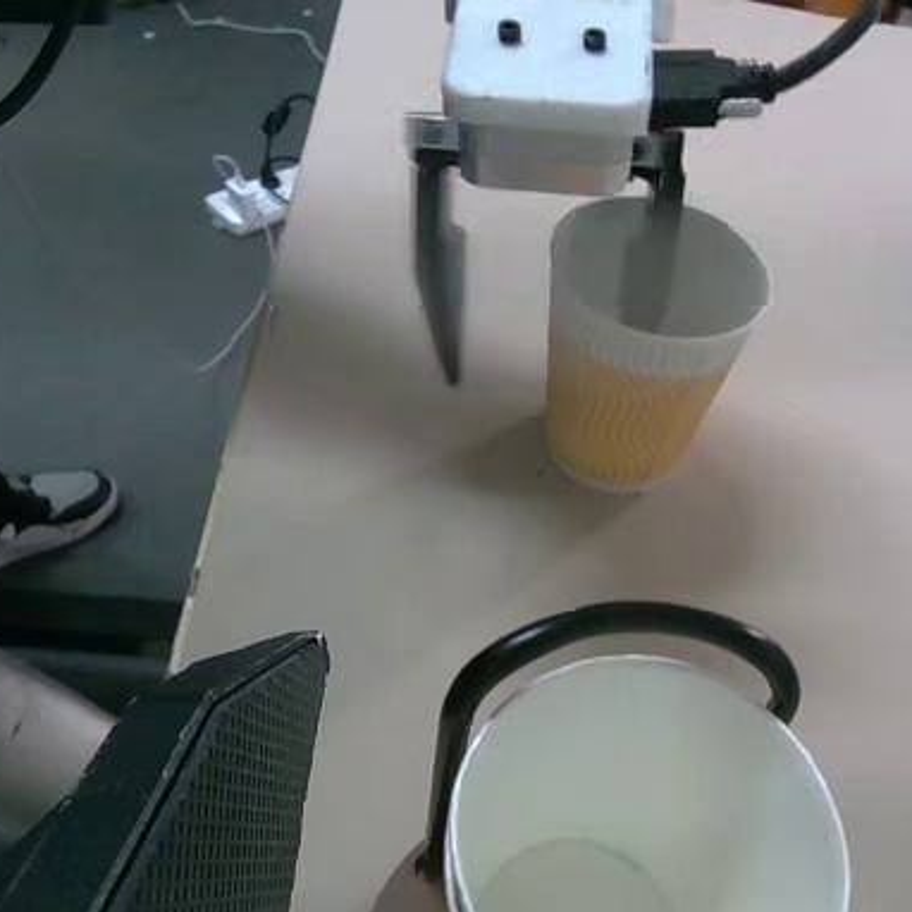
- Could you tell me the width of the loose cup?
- 0.063 metres
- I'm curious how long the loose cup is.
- 0.095 metres
